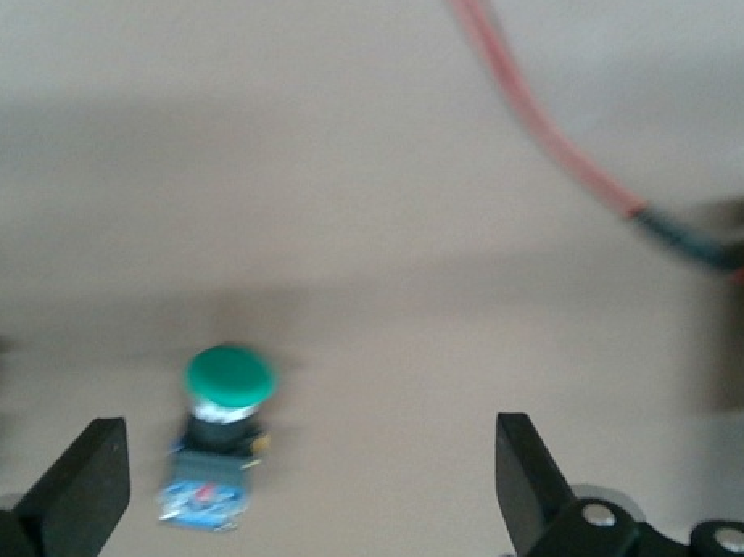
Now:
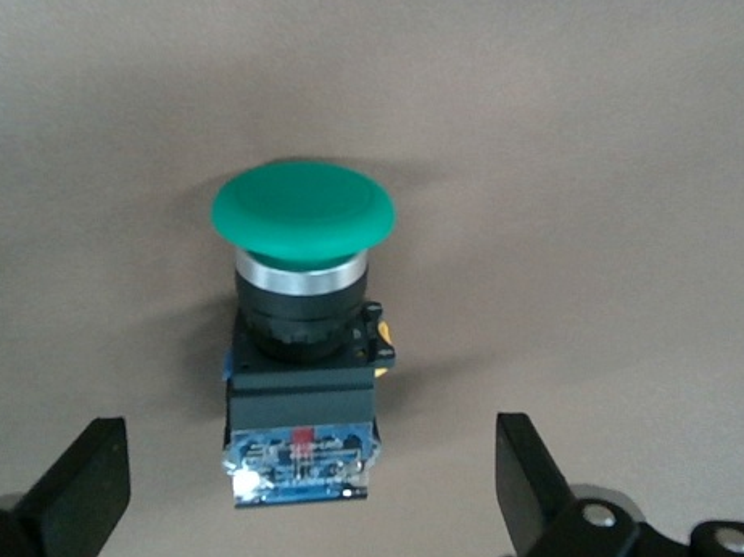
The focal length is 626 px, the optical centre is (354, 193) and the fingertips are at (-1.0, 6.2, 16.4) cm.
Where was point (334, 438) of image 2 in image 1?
[224, 492]
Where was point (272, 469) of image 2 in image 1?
[189, 503]
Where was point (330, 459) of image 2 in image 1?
[220, 504]
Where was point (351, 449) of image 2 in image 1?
[232, 500]
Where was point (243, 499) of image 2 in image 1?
[166, 517]
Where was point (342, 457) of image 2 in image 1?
[226, 504]
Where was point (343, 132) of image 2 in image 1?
[262, 334]
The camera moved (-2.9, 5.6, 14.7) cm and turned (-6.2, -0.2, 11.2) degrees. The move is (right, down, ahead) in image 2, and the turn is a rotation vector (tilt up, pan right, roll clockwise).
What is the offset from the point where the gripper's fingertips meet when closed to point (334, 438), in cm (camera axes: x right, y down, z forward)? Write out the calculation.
Same point in image 1: (224, 492)
Lens distortion: small
Corrected for the turn = (224, 492) rotated by (6.2, 0.2, -11.2) degrees = (283, 431)
Disparity in x = 283 - 334 = -51 px
Pixels from centre = 283 - 354 = -71 px
Depth = (focal length × move right - pixels from centre × move ahead) / disparity = (626 × (-2.9) - (-71) × 14.7) / (-51) = (-1815.4 - (-1043.7)) / (-51) = -771.7 / (-51) = 15.1 cm
Right of the camera = (x - centre x) × depth / focal length = (334 - 354) × 15.1 / 626 = -0.5 cm
Down from the camera = (y - centre y) × depth / focal length = (438 - 193) × 15.1 / 626 = 5.9 cm
Offset = (right, down, depth) - fingertips = (-0.5, 5.9, 15.1) - (-1.0, 6.2, 16.4) = (0.5, -0.3, -1.3) cm
Is that point where the fingertips would close? yes
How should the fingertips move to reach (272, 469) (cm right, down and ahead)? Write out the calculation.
Same point in image 1: (189, 503)
Lens distortion: small, but the shift is too small to rely on once the turn is undone
Depth by eye ≈ 14.5 cm
Right of the camera = (x - centre x) × depth / focal length = (272 - 354) × 14.5 / 626 = -1.9 cm
Down from the camera = (y - centre y) × depth / focal length = (469 - 193) × 14.5 / 626 = 6.4 cm
Offset = (right, down, depth) - fingertips = (-1.9, 6.4, 14.5) - (-1.0, 6.2, 16.4) = (-0.9, 0.2, -1.9) cm
Is that point where the fingertips would close? yes
